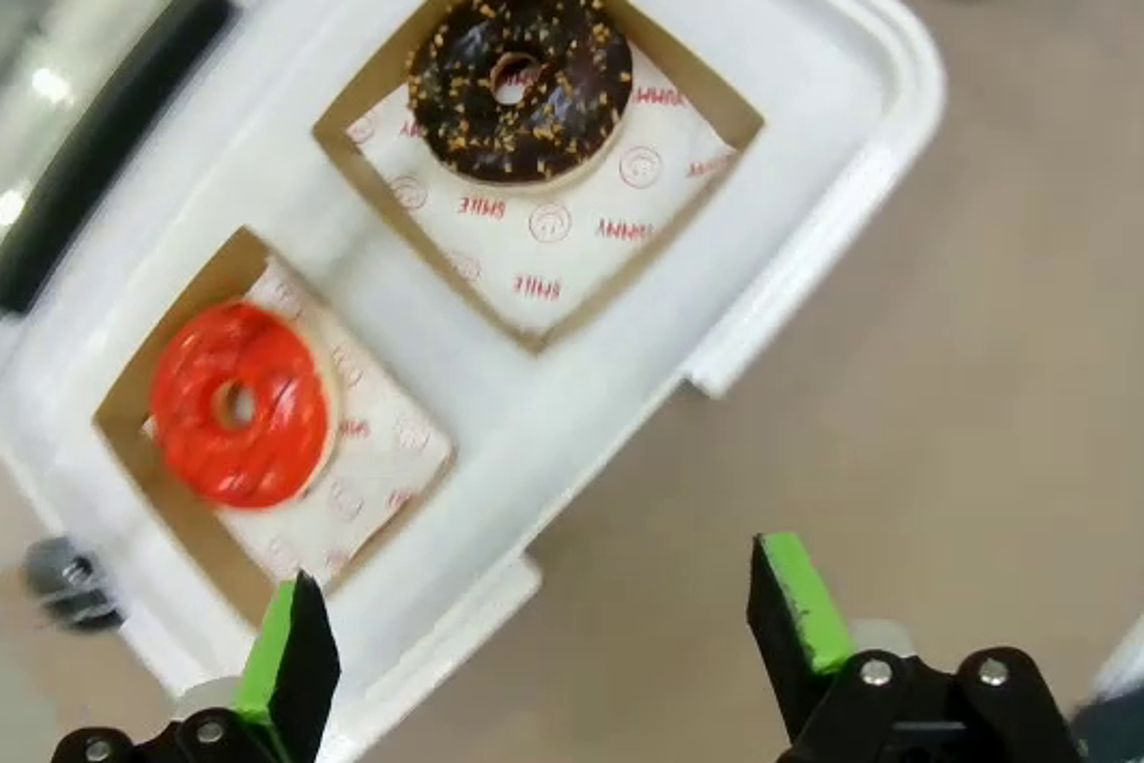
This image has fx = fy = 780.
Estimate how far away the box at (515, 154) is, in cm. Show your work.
Real size ≈ 13.7 cm
Edge pixels: (422, 254), (646, 16)
Apparent size = sqrt((646 - 422)^2 + (254 - 16)^2) = 327 px
Depth = focal length * real size / apparent size = 780 * 13.7 / 327 = 32.7 cm
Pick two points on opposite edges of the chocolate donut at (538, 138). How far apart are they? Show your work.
Real size ≈ 9.1 cm
Edge pixels: (409, 82), (631, 82)
Apparent size = 631 - 409 = 222 px
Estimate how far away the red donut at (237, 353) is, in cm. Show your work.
Real size ≈ 9.0 cm
Edge pixels: (207, 311), (271, 505)
Apparent size = sqrt((271 - 207)^2 + (505 - 311)^2) = 204 px
Depth = focal length * real size / apparent size = 780 * 9.0 / 204 = 34.4 cm
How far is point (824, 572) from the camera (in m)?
0.291
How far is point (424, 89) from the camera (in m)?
0.309
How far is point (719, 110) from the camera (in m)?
0.295
